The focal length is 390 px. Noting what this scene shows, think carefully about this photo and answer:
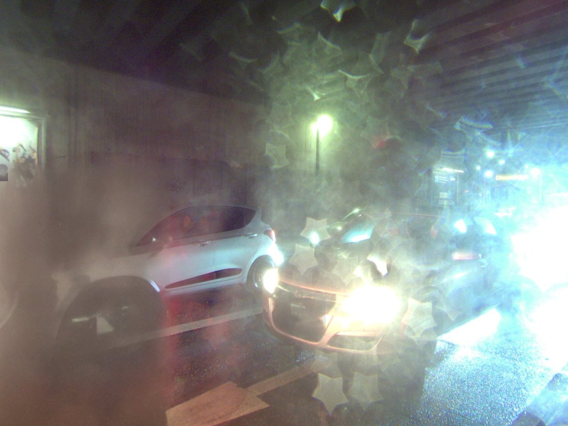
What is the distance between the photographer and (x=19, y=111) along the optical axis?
906cm

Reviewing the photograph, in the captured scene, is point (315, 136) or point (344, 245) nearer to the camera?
point (344, 245)

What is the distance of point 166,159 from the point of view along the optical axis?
38.6 feet

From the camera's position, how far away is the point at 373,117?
739 inches

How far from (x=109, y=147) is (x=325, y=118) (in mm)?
8924

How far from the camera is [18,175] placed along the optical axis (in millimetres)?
9079

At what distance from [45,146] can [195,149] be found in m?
4.34

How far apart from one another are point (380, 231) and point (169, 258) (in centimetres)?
294

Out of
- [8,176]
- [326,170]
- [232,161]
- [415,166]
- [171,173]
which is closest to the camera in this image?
[8,176]

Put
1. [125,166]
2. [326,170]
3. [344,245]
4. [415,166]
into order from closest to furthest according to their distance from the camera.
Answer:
[344,245] → [125,166] → [326,170] → [415,166]

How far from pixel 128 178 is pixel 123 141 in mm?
1012

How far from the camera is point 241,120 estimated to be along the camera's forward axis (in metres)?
13.8

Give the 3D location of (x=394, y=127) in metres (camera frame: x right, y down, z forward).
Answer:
(6.10, -4.54, 21.75)

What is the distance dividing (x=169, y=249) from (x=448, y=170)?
23592 millimetres

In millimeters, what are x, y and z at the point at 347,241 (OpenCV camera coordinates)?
(813, 351, 5107)

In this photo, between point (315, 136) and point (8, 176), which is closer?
point (8, 176)

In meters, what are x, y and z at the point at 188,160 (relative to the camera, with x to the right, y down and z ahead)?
(-3.05, -1.60, 12.34)

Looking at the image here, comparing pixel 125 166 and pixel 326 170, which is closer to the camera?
pixel 125 166

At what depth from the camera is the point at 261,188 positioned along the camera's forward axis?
573 inches

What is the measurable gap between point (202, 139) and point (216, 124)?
0.79 meters

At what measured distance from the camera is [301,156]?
52.4ft

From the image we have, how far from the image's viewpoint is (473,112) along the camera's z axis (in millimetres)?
17330

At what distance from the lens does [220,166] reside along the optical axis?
13.2m
